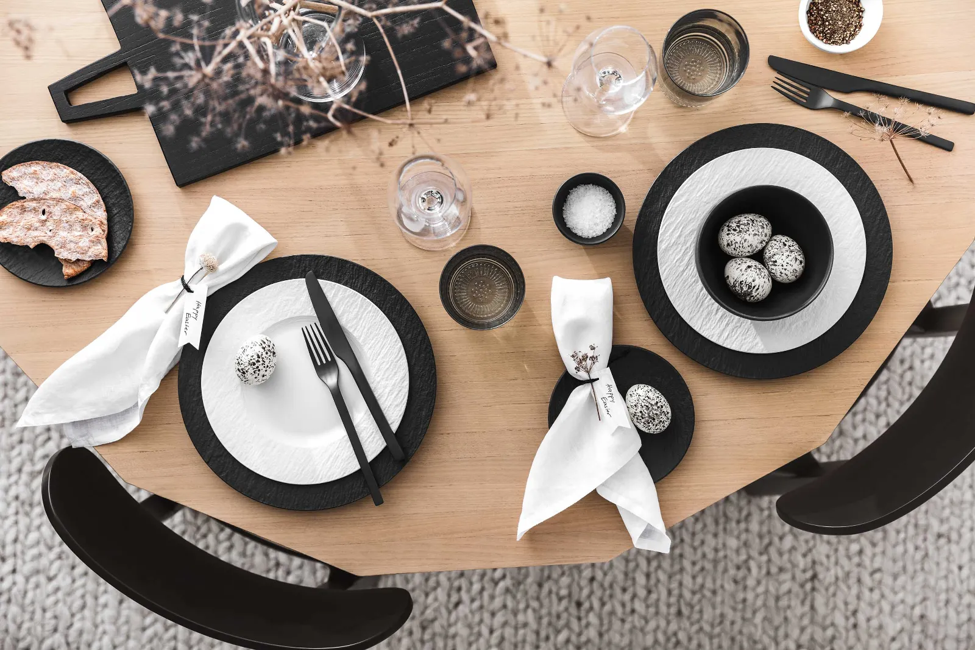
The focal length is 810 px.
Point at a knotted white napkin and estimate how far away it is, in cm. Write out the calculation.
Location: (588, 432)
Edges: (576, 279), (633, 545)
Size in the image = sqrt((633 - 576)^2 + (545 - 279)^2) = 272 px
Real size ≈ 33.2 cm
Depth = focal length * real size / size in the image = 810 * 33.2 / 272 = 98.9 cm
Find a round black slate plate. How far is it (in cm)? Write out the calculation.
Location: (802, 352)
Edges: (637, 276), (888, 229)
Size in the image = sqrt((888 - 637)^2 + (276 - 229)^2) = 255 px
Real size ≈ 31.9 cm
Depth = focal length * real size / size in the image = 810 * 31.9 / 255 = 101.3 cm
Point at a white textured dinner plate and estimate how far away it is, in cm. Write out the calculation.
Location: (294, 391)
Edges: (222, 441), (389, 323)
Size in the image = sqrt((389 - 222)^2 + (441 - 323)^2) = 204 px
Real size ≈ 25.5 cm
Depth = focal length * real size / size in the image = 810 * 25.5 / 204 = 101.2 cm
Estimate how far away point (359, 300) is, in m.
1.003
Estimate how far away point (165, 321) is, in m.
0.998
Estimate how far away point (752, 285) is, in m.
0.945
